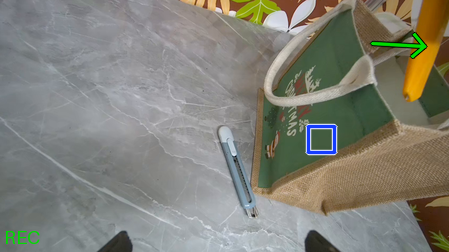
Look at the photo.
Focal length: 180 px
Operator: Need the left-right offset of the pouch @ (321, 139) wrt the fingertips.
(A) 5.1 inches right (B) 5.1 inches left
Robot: A
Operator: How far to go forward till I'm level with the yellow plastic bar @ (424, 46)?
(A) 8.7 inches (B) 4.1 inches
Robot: B
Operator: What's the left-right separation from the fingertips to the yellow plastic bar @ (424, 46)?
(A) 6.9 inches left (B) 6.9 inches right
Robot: B
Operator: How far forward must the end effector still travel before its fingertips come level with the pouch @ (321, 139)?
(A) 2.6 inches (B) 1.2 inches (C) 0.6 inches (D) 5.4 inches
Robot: D
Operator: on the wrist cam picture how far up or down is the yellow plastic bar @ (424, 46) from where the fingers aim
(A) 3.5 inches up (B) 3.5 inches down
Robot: A
